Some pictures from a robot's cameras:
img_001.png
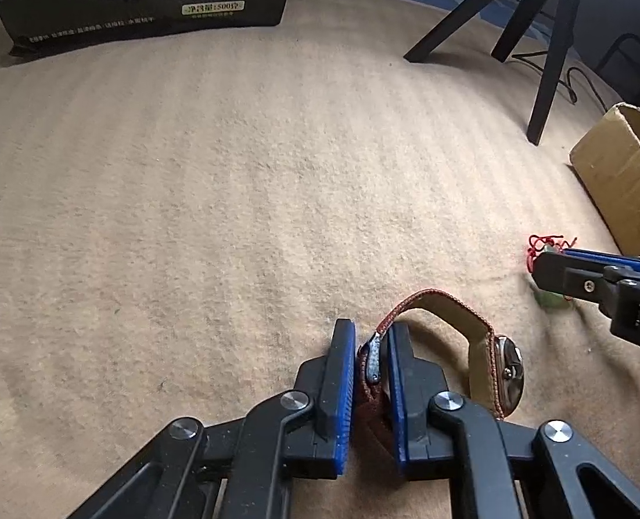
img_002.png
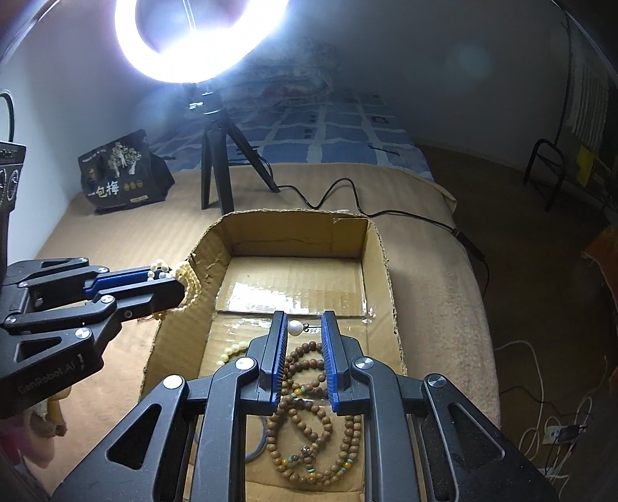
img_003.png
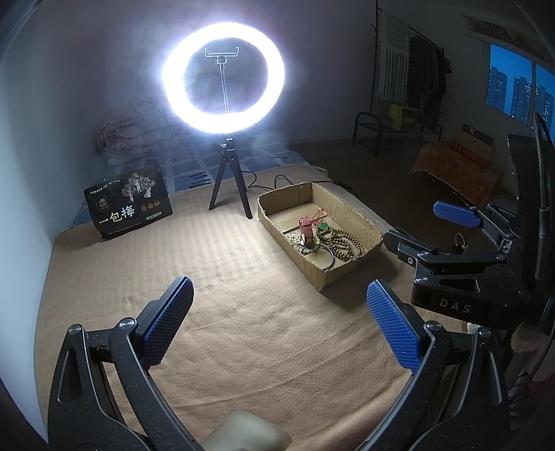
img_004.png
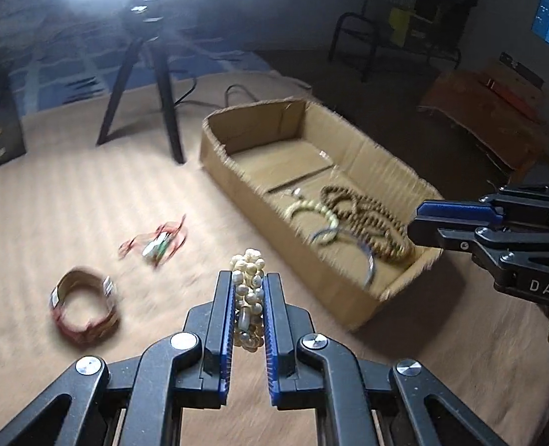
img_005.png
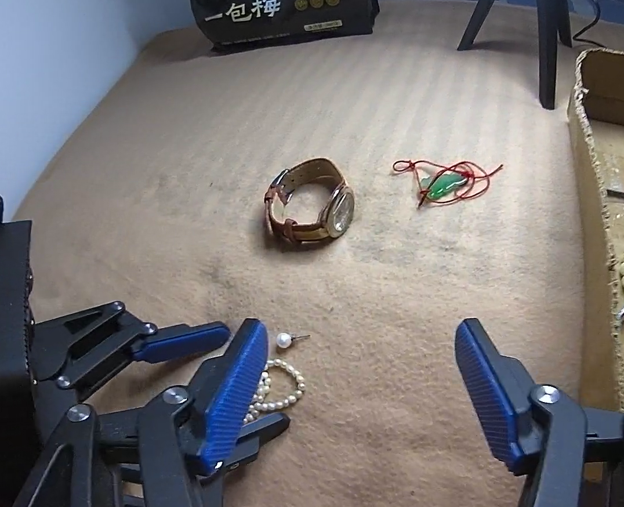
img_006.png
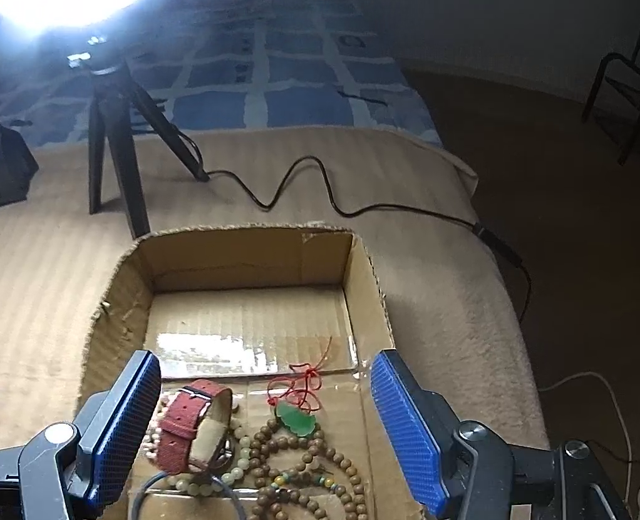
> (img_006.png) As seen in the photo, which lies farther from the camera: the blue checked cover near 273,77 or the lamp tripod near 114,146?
the blue checked cover
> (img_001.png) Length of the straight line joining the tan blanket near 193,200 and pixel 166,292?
Close to 1.7 inches.
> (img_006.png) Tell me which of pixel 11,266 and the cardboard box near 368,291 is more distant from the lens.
Pixel 11,266 sits farther back.
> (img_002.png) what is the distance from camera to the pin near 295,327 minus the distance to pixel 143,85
Estimated -19.6 inches.
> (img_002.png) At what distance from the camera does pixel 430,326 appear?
Looks like 8.4 inches.
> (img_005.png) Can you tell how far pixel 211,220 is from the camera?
10.4 inches.
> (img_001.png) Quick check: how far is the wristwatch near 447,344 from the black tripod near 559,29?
The distance is about 9.4 inches.
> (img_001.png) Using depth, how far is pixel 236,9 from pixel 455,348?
~10.3 inches
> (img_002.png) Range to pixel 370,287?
8.7 inches, roughly.
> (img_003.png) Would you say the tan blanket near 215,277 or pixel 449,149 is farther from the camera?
Pixel 449,149 is further away.
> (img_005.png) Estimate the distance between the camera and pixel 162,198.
11.9 inches.
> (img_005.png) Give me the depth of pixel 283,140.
The camera is 11.3 inches from pixel 283,140.
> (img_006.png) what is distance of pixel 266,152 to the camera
17.0 inches from the camera.
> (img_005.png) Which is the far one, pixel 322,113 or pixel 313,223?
The more distant is pixel 322,113.
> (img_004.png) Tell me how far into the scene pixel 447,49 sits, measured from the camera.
78.2 inches, roughly.
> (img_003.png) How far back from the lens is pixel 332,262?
About 16.3 inches from the camera.
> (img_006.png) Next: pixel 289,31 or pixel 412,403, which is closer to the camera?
Pixel 412,403 is nearer.
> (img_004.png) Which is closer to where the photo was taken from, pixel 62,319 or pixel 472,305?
That would be pixel 62,319.
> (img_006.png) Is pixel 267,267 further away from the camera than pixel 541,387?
No
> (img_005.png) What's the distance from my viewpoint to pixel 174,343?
Approximately 7.5 inches.
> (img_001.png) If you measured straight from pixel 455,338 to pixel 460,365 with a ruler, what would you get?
approx 0.5 inches
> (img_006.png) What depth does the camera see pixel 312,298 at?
Somewhere near 11.8 inches.
